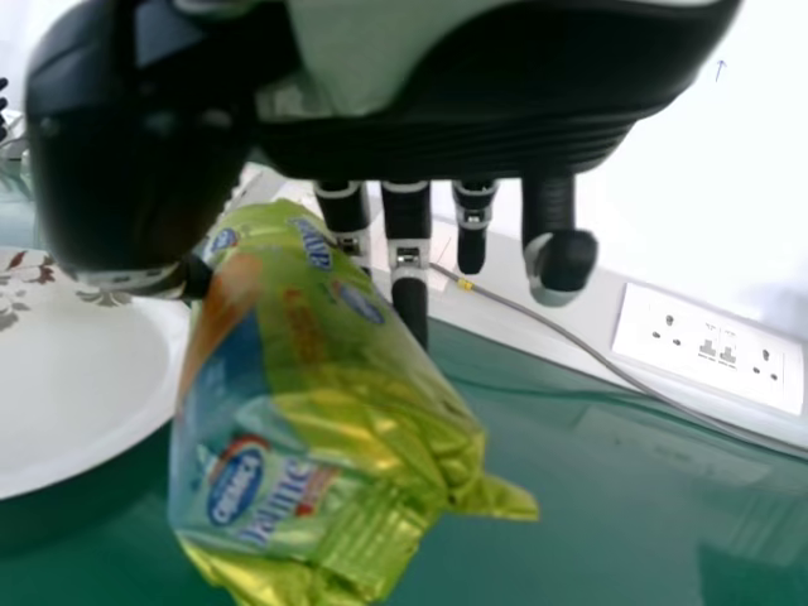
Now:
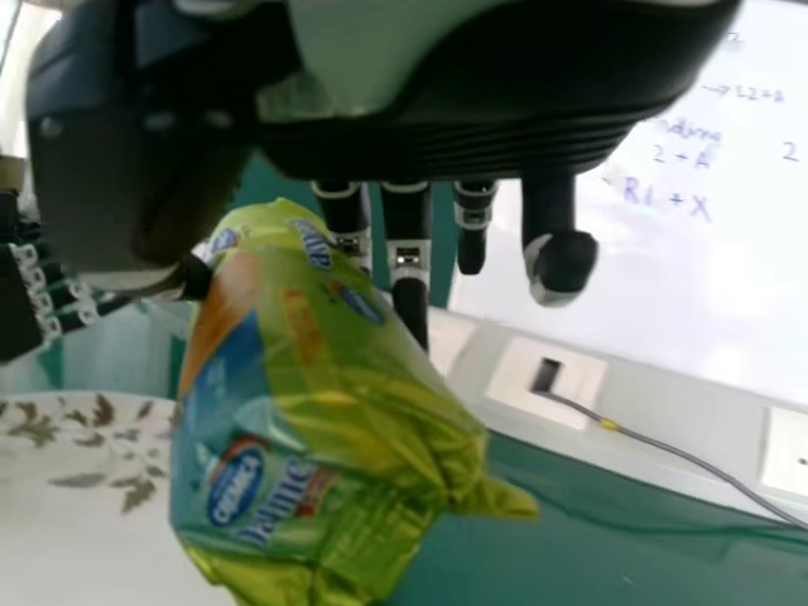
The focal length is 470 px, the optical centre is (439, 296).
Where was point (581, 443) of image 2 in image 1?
[441, 304]
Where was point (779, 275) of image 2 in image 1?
[644, 159]
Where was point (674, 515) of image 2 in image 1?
[526, 372]
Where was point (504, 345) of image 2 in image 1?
[371, 209]
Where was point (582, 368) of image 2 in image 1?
[446, 233]
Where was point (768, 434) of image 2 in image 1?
[625, 309]
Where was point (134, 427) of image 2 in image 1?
[5, 275]
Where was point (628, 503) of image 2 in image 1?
[481, 358]
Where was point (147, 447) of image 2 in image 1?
[14, 291]
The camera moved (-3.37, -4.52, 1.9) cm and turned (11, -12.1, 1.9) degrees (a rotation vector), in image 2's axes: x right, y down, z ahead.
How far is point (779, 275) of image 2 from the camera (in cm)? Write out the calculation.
Same point in image 1: (644, 159)
Lens distortion: too large to triangulate
Depth ≈ 39.1 cm
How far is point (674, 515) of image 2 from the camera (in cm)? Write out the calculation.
Same point in image 1: (526, 372)
Lens distortion: too large to triangulate
Depth ≈ 33.7 cm
